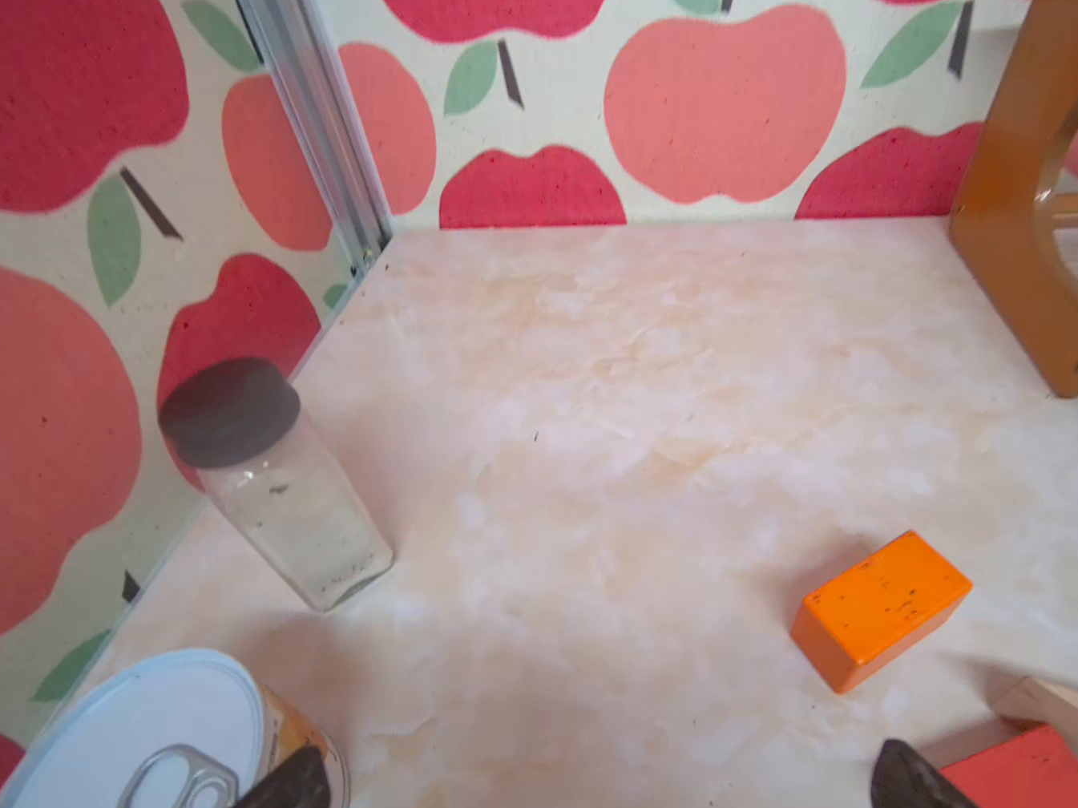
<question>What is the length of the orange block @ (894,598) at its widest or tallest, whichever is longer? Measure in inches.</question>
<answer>2.5 inches</answer>
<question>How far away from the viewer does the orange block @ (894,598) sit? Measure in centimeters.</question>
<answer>20.3 centimeters</answer>
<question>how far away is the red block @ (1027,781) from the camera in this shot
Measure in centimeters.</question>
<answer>17.5 centimeters</answer>
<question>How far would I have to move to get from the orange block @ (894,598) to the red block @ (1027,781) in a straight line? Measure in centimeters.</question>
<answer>6.3 centimeters</answer>
